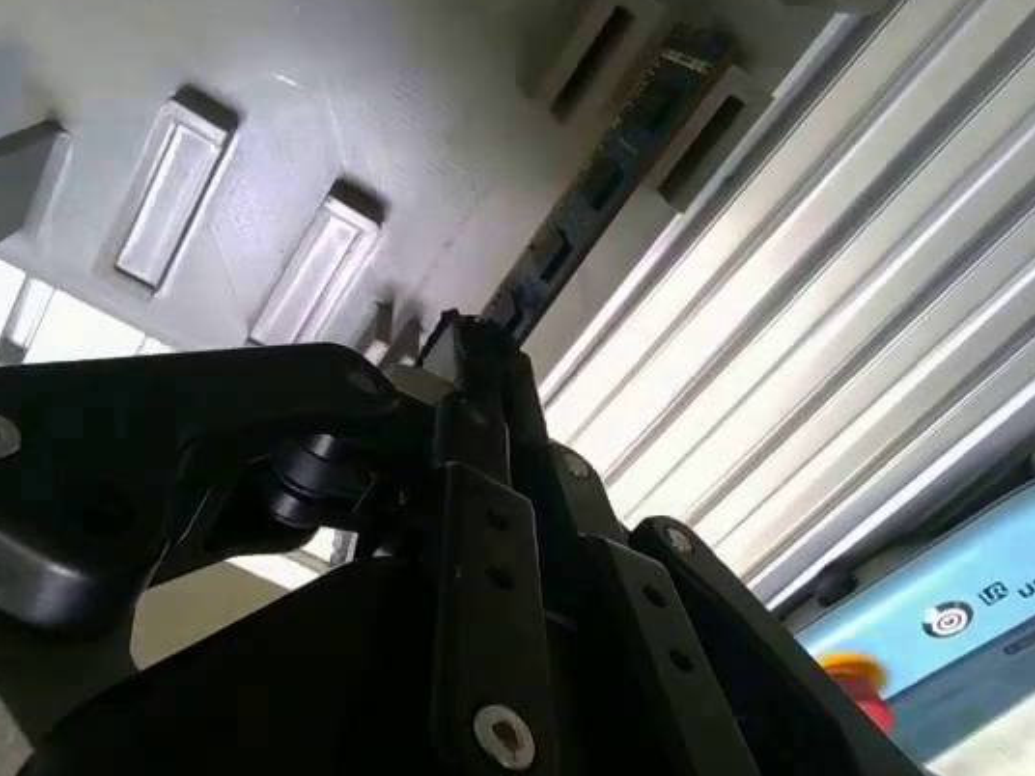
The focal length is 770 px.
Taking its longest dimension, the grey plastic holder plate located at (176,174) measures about 0.060 metres.
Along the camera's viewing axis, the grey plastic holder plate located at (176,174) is 0.209 metres out.
